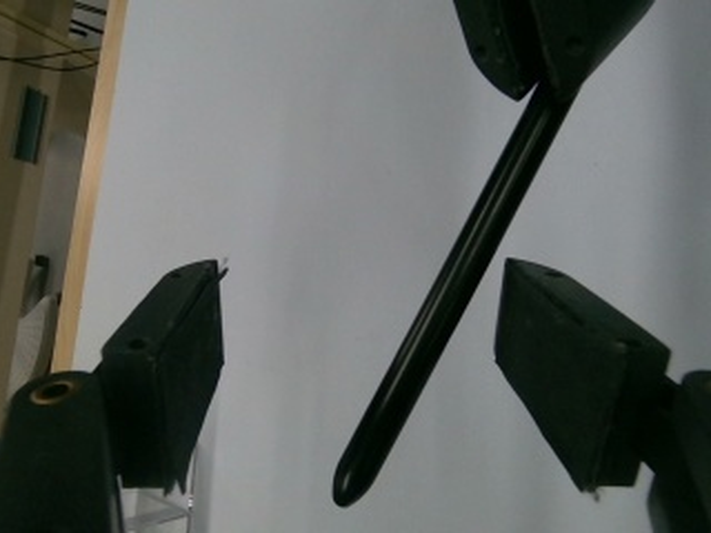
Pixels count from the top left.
camera proximity the point at [358, 378] vs the pen located at [461, 287]: The pen located at [461, 287]
the point at [501, 205] → the pen located at [461, 287] length: 17 mm
the point at [503, 507] depth (from camera): 176 mm
estimated depth of the point at [232, 216]: 295 mm
the point at [152, 358] depth: 66 mm
